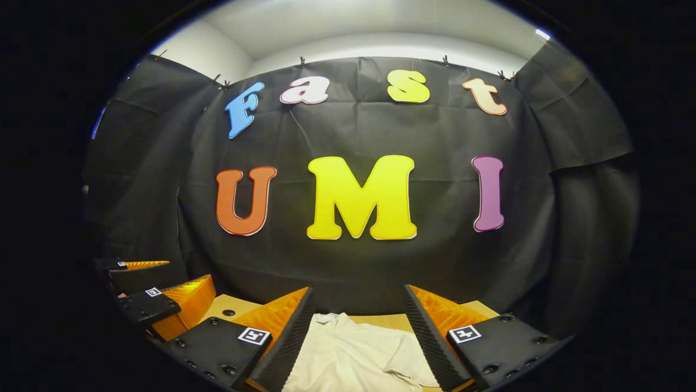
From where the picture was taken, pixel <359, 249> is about 57.3 centimetres away.
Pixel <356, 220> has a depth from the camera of 58.2 centimetres.
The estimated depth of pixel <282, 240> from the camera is 61.1 centimetres.
